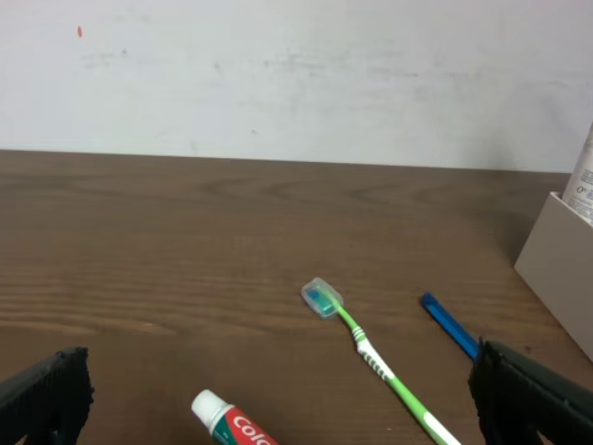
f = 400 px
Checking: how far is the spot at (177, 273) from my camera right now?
36.9cm.
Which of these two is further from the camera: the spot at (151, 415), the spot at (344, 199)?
The spot at (344, 199).
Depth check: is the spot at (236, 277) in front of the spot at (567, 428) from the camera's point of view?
No.
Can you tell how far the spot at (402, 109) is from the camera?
59.1cm.
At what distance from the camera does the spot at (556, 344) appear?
34.8cm.
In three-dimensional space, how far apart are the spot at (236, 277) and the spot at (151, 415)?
14.9cm.
